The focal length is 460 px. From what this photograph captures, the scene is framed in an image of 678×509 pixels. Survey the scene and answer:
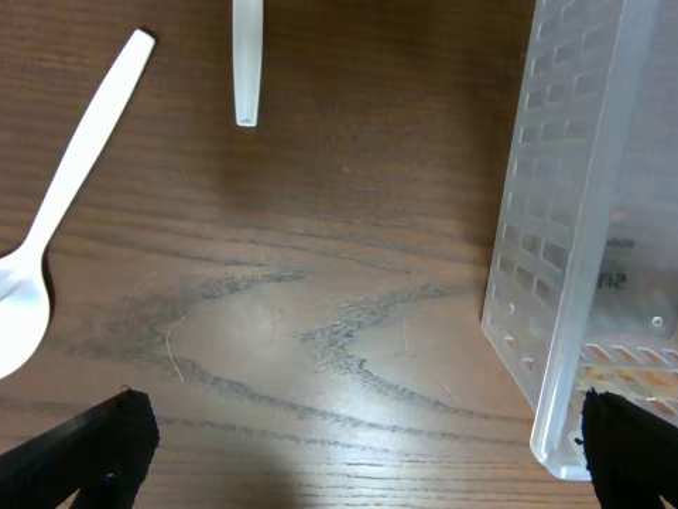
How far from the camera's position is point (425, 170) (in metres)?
0.20

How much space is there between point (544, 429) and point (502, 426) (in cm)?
10.7

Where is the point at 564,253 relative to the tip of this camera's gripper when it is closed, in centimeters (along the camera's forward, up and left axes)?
(3.3, 3.4, -6.0)

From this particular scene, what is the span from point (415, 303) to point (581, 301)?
0.10m

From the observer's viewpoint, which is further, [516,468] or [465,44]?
[516,468]

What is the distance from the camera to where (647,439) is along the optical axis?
0.233 ft

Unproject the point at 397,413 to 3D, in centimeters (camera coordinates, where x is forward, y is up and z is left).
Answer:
(22.4, -7.8, -2.9)

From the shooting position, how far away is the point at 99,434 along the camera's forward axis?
0.08 meters

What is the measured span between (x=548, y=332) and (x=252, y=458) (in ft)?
0.52

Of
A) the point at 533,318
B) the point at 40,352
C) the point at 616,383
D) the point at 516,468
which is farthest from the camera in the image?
the point at 516,468

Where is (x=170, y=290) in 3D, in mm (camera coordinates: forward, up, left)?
(205, -16, 74)

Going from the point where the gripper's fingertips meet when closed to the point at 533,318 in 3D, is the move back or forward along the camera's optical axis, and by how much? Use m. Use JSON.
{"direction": "forward", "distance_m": 0.054}

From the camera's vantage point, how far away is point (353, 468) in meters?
0.23

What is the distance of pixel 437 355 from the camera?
21.8 centimetres

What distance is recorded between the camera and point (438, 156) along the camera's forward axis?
0.649 ft

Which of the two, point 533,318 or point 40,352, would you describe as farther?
point 40,352

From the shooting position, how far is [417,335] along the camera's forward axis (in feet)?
0.71

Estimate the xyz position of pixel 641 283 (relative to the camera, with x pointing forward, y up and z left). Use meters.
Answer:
(0.213, -0.014, -0.147)

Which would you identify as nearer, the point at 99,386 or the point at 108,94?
the point at 108,94

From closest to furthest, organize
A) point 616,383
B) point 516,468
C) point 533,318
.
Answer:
1. point 533,318
2. point 616,383
3. point 516,468

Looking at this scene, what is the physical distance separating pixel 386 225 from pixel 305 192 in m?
0.04

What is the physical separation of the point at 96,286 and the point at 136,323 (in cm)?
2.3

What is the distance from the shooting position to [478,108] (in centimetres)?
19.4

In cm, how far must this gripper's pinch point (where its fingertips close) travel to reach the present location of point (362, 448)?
14.6

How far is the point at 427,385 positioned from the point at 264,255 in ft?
0.33

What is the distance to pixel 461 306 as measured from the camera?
21.3cm

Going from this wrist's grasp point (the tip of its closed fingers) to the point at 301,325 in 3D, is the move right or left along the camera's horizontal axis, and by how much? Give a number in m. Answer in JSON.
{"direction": "left", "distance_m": 0.021}
